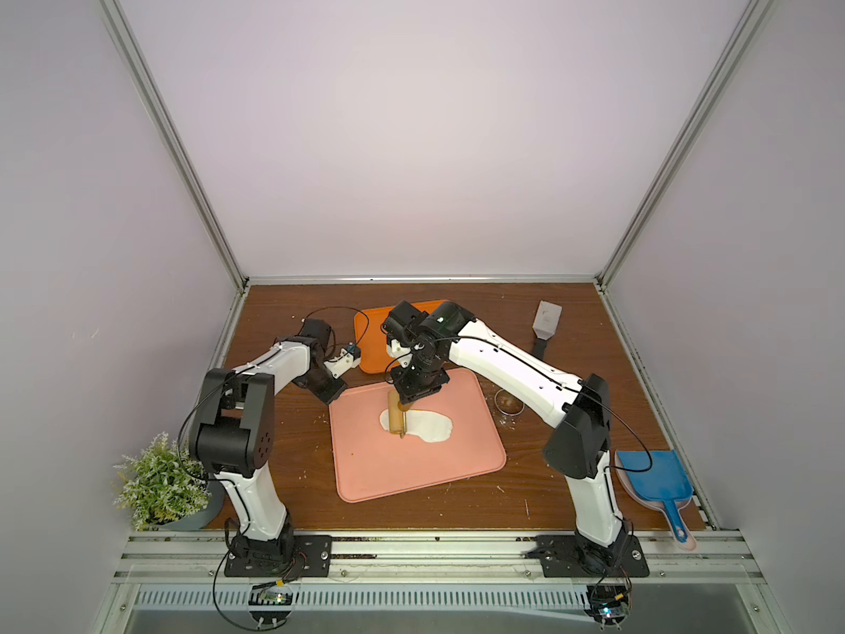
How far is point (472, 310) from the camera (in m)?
1.14
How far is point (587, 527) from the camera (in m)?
0.63
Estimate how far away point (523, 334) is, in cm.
109.9
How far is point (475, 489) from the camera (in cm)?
82.9
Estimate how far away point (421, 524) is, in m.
0.79
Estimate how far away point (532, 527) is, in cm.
78.3
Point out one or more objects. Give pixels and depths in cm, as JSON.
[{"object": "wooden rolling pin", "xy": [396, 420], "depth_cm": 85.8}, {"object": "white dough lump", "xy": [434, 428], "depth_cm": 91.0}, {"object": "pink silicone mat", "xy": [360, 442], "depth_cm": 90.1}, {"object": "aluminium base rail", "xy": [189, 569], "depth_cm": 74.6}, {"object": "blue dustpan", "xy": [666, 485], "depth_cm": 82.1}, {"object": "small green potted plant", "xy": [160, 486], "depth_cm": 67.4}]
